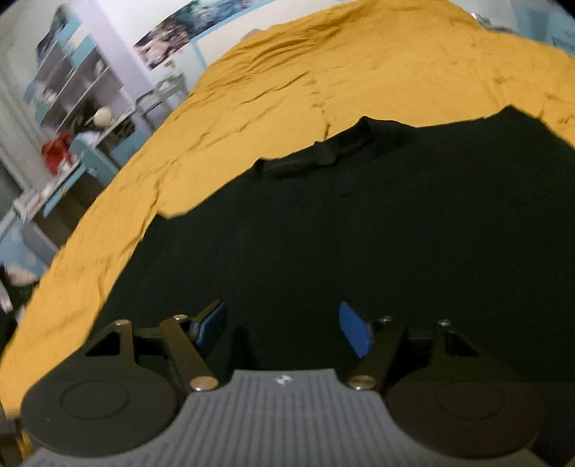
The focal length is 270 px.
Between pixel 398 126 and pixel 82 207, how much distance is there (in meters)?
2.939

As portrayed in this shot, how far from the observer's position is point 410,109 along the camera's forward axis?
0.308 m

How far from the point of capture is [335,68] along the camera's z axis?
2.229 feet

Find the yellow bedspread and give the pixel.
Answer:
(323, 72)

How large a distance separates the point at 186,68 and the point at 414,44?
1684 millimetres

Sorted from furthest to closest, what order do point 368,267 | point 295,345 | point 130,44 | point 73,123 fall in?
1. point 73,123
2. point 130,44
3. point 368,267
4. point 295,345

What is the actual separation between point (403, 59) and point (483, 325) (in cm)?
67.4

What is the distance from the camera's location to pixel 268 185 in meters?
0.311

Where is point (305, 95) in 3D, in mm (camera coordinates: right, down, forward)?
(43, -337, 558)

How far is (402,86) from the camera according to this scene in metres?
0.379

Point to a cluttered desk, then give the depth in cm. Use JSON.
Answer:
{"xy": [81, 149], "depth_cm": 96.1}

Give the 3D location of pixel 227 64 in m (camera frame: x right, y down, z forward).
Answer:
(-0.330, -0.989, 1.246)

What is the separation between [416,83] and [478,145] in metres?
0.245

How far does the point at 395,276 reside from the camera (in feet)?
0.549

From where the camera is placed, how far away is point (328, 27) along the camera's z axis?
3.488ft

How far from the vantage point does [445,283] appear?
0.480 ft

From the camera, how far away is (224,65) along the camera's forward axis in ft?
4.120

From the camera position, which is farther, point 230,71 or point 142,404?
point 230,71

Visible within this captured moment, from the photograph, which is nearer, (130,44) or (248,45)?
(248,45)
